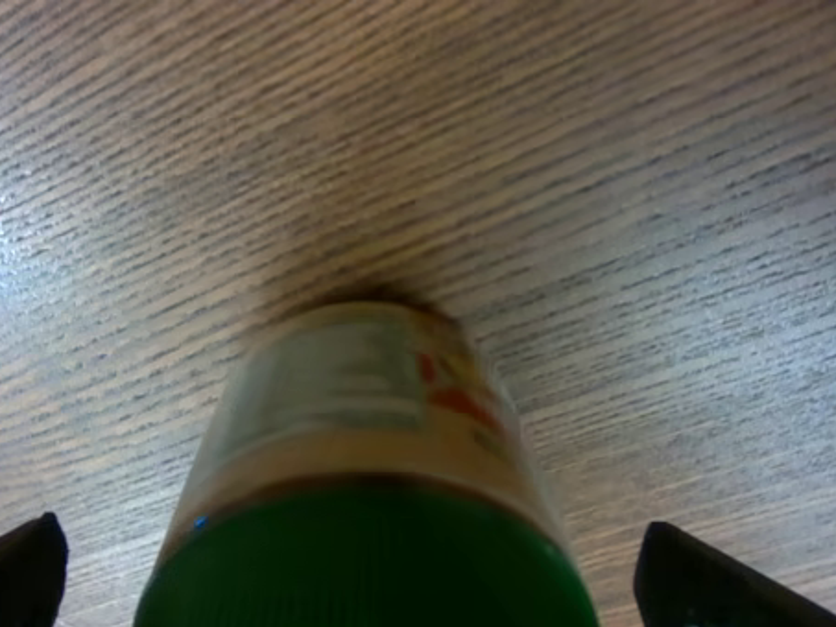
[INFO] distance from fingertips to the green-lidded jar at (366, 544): 3.0 cm
